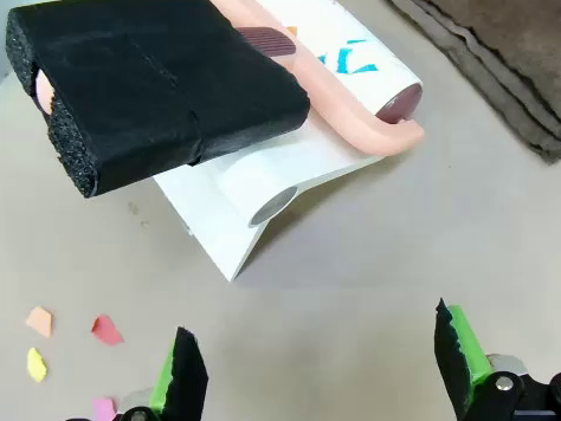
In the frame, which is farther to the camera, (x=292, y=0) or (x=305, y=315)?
(x=305, y=315)

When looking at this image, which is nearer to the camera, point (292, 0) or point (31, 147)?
point (292, 0)

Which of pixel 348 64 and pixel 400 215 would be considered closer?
pixel 348 64

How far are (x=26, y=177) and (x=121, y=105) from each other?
9.17 inches

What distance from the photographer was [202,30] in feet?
0.482

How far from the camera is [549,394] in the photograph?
83 millimetres

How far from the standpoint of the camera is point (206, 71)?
0.134m

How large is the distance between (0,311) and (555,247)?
390mm

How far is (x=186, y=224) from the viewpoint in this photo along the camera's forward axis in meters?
0.255

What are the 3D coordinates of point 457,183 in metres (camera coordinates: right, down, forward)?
(0.101, -0.016, 0.230)

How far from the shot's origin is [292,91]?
0.486 ft

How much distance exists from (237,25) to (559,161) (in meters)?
0.200

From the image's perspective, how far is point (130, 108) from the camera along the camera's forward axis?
4.34 inches

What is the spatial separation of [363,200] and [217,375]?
5.33 inches

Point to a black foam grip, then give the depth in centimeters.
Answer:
(159, 79), 12.1 centimeters

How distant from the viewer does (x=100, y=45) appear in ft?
0.390

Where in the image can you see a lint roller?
(326, 66)

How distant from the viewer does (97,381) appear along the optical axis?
256 mm

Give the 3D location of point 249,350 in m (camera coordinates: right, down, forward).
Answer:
(-0.019, 0.082, 0.240)
